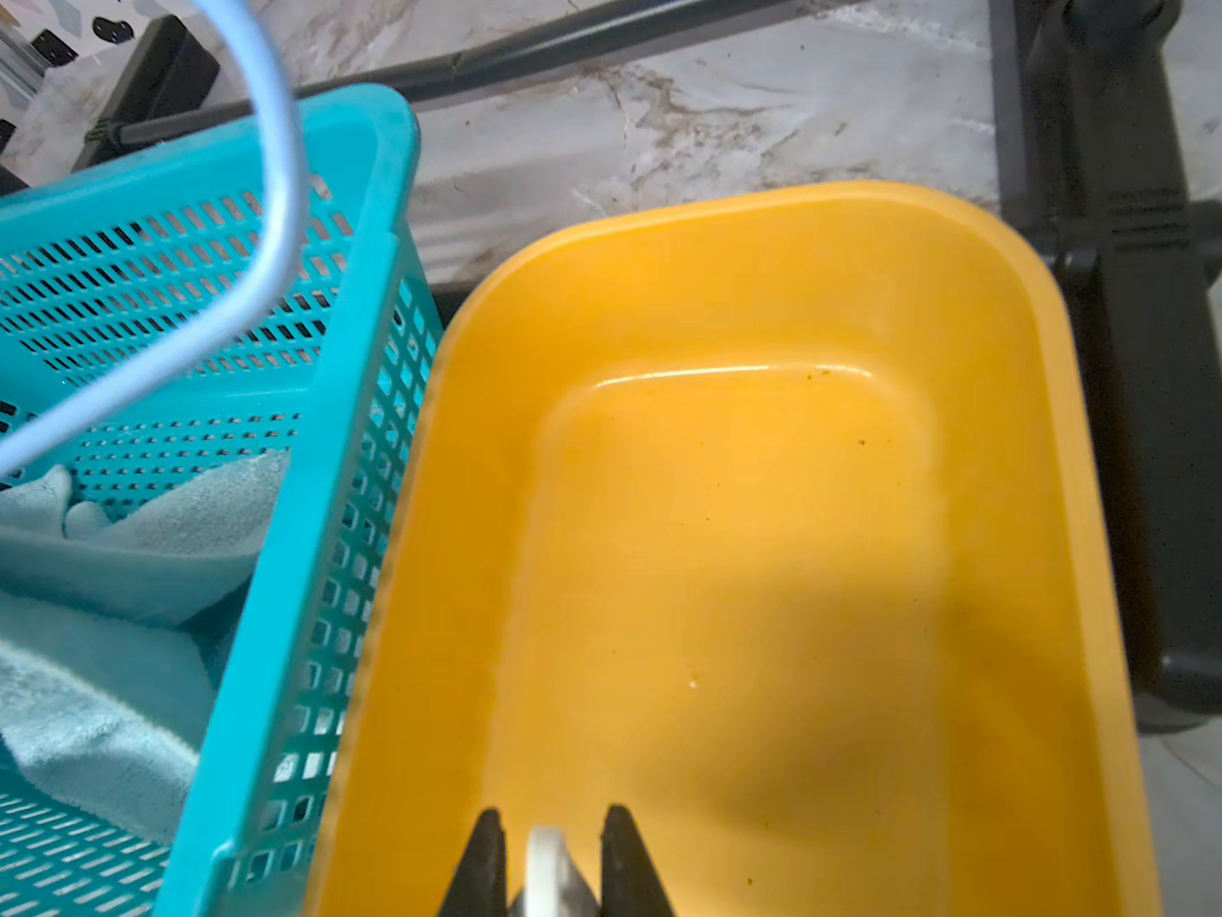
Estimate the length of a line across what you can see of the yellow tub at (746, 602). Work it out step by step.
Physical size ~ 16.0 cm
Edges: (379, 606), (1115, 606)
Size in pixels = 1115 - 379 = 736 px
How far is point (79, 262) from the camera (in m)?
0.263
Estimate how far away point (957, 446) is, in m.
0.167
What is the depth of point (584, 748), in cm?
18.7
